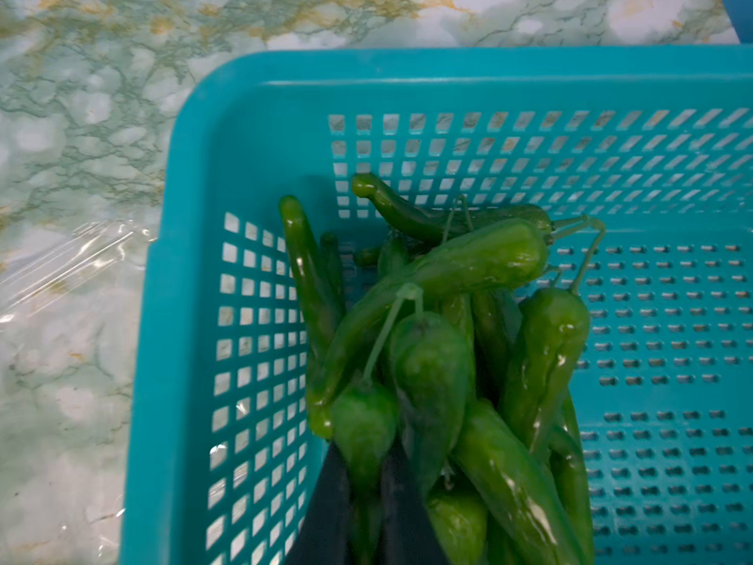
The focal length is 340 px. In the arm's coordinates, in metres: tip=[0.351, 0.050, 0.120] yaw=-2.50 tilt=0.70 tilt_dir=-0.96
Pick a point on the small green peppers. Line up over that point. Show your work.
Small green peppers: pixel (460, 270)
Where the gripper would land: (353, 447)
Gap right in the image ≈ 0.038 m
Gap up in the image ≈ 0.049 m
Image right, in the arm's axes = (cos(yaw), sin(yaw)) = (cos(-2.50), sin(-2.50)) = (-0.801, -0.598)
Image up, in the arm's axes = (-sin(yaw), cos(yaw)) = (0.598, -0.801)
Move = gap right · image right + gap up · image up = 0.038 · (-0.801, -0.598) + 0.049 · (0.598, -0.801) = (-0.001, -0.062) m
Goal = tip + move = (0.351, 0.050) + (-0.001, -0.062) = (0.350, -0.012) m
Distance to move = √((-0.001)² + (-0.062)²) = 0.062 m
Lined up to begin with (within 0.02 m)? 0.062 ≥ 0.02, so no
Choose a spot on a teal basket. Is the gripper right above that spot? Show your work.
Teal basket: pixel (210, 127)
Where the gripper would land: (353, 447)
Gap right in the image ≈ -0.049 m
Gap up in the image ≈ 0.092 m
Image right, in the arm's axes = (cos(yaw), sin(yaw)) = (cos(-2.50), sin(-2.50)) = (-0.801, -0.598)
Image up, in the arm's axes = (-sin(yaw), cos(yaw)) = (0.598, -0.801)
Move = gap right · image right + gap up · image up = -0.049 · (-0.801, -0.598) + 0.092 · (0.598, -0.801) = (0.094, -0.044) m
Goal = tip + move = (0.351, 0.050) + (0.094, -0.044) = (0.445, 0.006) m
Distance to move = √(0.094² + (-0.044)²) = 0.104 m
Lined up (within 0.02 m)? 0.104 ≥ 0.02, so no
